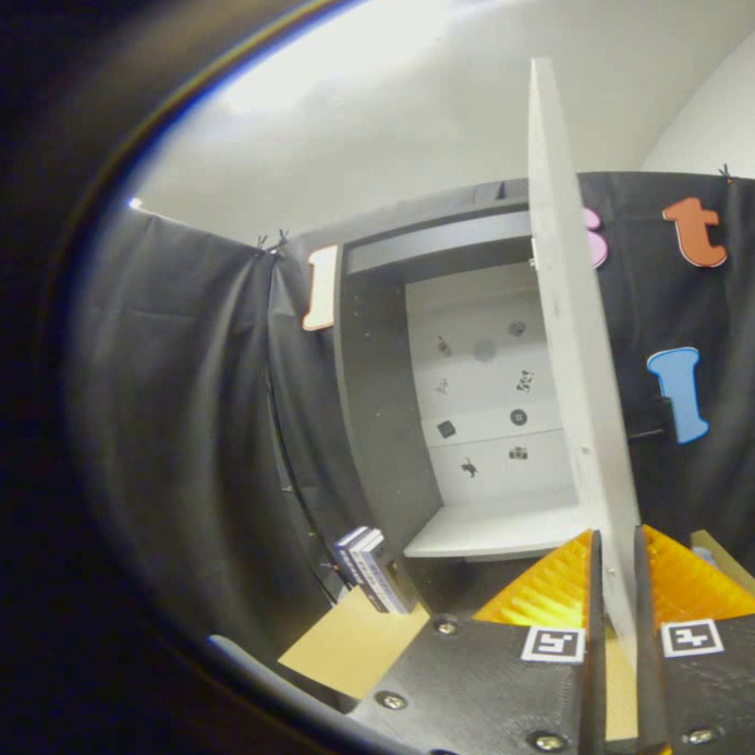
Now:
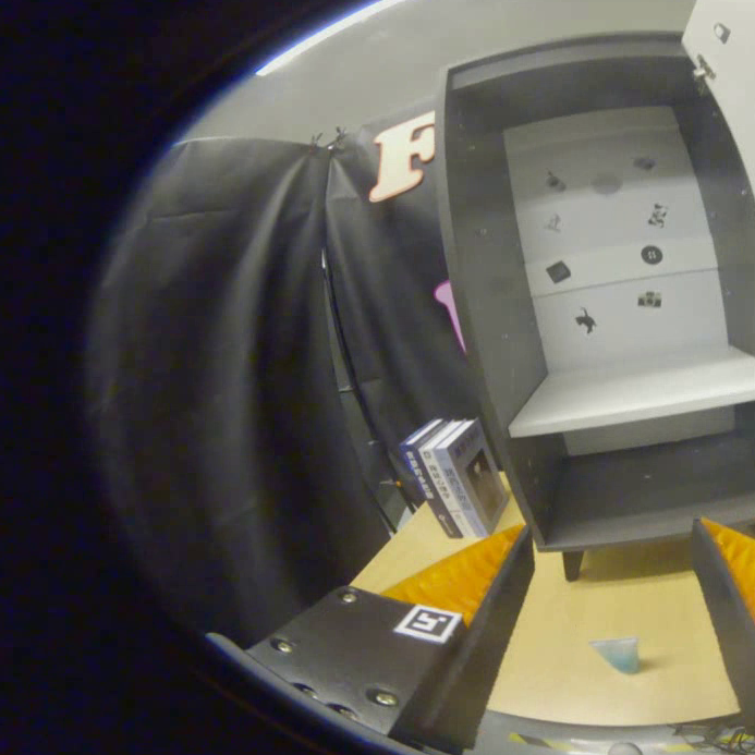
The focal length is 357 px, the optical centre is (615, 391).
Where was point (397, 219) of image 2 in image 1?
[326, 349]
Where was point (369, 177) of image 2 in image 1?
[303, 301]
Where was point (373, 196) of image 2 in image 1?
[305, 324]
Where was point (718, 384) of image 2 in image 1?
[544, 535]
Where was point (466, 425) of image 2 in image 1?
[383, 537]
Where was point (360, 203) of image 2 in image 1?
[296, 323]
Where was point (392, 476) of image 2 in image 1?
[330, 561]
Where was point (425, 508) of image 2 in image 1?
[358, 589]
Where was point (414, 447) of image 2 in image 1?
[345, 547]
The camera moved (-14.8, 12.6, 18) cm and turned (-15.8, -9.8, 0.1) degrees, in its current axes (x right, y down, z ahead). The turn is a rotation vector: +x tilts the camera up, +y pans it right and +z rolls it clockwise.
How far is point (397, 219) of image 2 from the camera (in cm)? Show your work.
Match in image 1: (326, 349)
Lens distortion: too large to triangulate
Estimated depth ≈ 64.2 cm
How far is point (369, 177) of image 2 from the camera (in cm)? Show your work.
Match in image 1: (303, 301)
Lens distortion: too large to triangulate
Estimated depth ≈ 59.0 cm
